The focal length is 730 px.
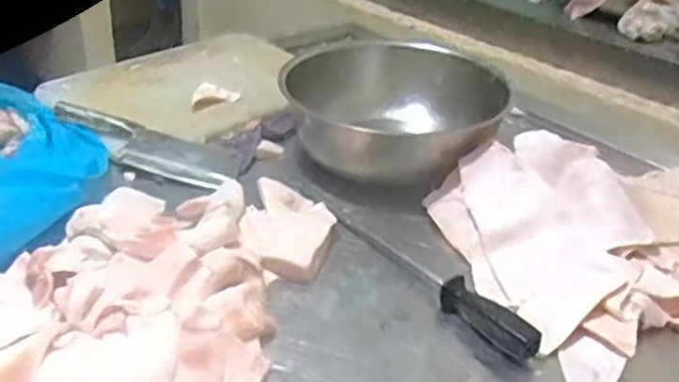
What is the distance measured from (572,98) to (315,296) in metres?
1.10

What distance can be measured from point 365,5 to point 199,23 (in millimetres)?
912

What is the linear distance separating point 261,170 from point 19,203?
0.34 metres

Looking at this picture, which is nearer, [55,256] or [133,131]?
[55,256]

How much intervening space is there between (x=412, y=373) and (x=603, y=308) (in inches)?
8.75

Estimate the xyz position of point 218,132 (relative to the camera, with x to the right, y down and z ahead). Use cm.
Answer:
(-18.4, -9.0, 110.6)

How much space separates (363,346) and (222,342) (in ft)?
0.49

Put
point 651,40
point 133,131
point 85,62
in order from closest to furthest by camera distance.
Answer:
point 133,131 < point 651,40 < point 85,62

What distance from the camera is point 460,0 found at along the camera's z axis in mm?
1879

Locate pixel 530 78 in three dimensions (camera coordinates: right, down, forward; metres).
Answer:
(0.460, -0.270, 1.745)

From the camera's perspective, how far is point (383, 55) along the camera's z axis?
1.13m

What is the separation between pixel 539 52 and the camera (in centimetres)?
174.0

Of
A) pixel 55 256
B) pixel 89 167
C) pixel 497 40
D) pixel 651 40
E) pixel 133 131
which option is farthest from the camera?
pixel 497 40

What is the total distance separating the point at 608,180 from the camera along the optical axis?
907mm

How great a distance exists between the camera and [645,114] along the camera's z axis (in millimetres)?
1540

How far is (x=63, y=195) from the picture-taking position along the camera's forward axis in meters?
0.87

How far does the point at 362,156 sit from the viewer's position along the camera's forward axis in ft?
3.20

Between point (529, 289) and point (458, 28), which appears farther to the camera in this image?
point (458, 28)

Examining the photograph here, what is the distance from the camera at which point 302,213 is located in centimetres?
92.0

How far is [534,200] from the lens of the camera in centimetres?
89.7

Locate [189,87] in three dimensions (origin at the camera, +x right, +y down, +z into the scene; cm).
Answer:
(-24.7, -17.1, 119.3)

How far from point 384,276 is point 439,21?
49.13 inches

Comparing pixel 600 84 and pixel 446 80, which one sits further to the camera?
pixel 600 84
